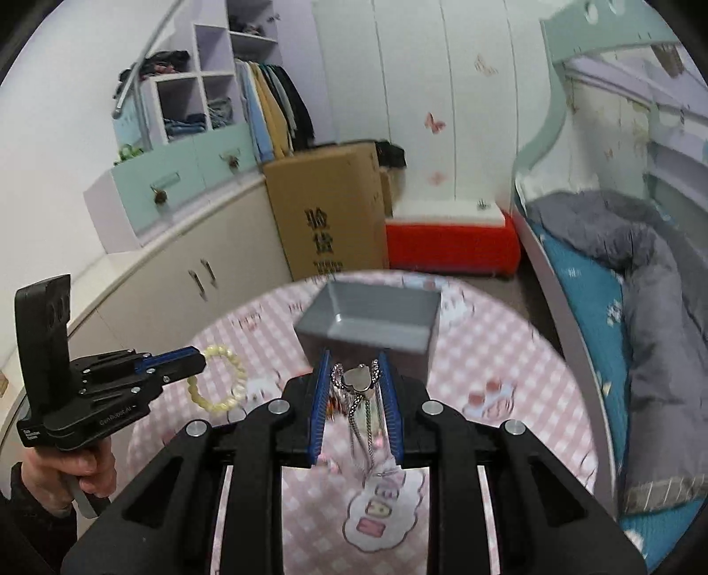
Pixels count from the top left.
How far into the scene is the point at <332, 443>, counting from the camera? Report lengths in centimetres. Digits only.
24
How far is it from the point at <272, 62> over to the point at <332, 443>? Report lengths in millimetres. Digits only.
1896
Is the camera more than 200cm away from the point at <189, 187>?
No
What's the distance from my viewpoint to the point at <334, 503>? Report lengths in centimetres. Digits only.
18
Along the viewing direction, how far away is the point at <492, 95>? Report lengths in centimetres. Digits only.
112
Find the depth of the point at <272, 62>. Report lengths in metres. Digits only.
1.20
